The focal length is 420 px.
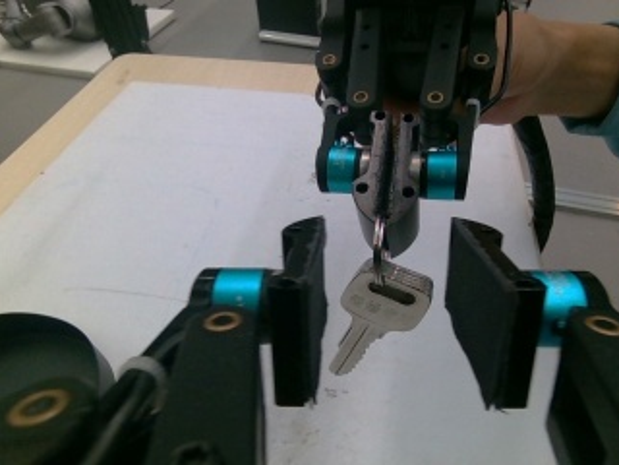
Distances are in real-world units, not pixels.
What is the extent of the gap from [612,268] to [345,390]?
1.201 metres

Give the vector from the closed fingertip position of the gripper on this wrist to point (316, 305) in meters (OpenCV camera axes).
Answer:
(-0.018, 0.007, -0.025)

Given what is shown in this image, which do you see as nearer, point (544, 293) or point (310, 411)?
point (544, 293)

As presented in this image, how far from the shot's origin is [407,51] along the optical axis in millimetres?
153

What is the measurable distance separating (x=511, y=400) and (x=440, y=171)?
0.225ft

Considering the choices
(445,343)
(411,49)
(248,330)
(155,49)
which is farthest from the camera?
(155,49)

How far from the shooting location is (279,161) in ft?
1.519

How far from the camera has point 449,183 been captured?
0.126m

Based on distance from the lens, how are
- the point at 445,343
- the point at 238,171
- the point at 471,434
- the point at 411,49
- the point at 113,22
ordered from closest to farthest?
the point at 411,49, the point at 471,434, the point at 445,343, the point at 238,171, the point at 113,22

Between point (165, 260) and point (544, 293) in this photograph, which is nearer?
point (544, 293)

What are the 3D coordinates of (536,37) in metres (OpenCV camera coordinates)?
(0.115, -0.098, 0.202)

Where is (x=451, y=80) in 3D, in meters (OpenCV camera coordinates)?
(0.047, -0.050, 0.135)

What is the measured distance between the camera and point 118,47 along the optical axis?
131.7cm

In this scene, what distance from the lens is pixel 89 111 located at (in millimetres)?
579

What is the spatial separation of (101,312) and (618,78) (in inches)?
15.55

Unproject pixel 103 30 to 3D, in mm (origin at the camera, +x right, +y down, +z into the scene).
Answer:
(-599, -592, 1280)

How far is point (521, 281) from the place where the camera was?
0.078 metres

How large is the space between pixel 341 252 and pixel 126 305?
18.1cm

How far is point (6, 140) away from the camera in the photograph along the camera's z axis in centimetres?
167.4

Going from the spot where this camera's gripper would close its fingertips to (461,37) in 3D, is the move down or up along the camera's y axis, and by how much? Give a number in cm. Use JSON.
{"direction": "up", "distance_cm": 7.7}

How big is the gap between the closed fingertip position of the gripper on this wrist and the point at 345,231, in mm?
278

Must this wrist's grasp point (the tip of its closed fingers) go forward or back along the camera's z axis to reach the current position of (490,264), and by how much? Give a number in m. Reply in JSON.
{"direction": "back", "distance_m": 0.026}

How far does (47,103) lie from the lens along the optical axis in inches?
72.34

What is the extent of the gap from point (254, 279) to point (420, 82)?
0.109m

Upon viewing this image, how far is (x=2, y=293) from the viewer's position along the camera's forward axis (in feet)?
1.198

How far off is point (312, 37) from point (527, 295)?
2.163 meters

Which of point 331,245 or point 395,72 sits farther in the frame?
point 331,245
